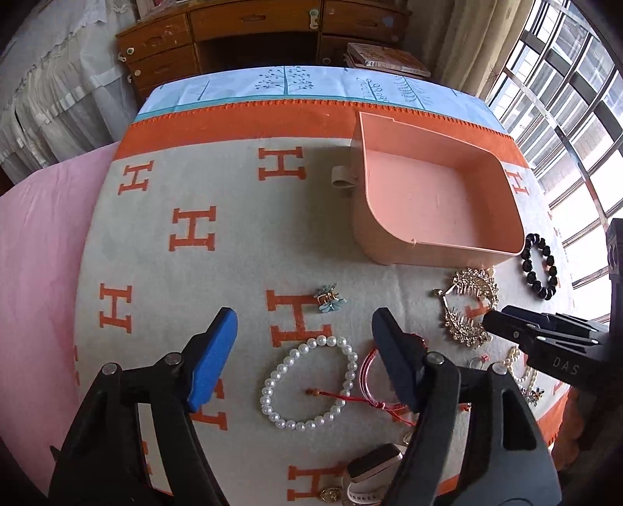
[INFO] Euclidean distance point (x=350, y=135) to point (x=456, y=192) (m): 0.139
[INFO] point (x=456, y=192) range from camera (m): 0.228
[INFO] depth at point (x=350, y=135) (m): 0.253
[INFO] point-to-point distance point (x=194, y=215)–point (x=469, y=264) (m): 0.259
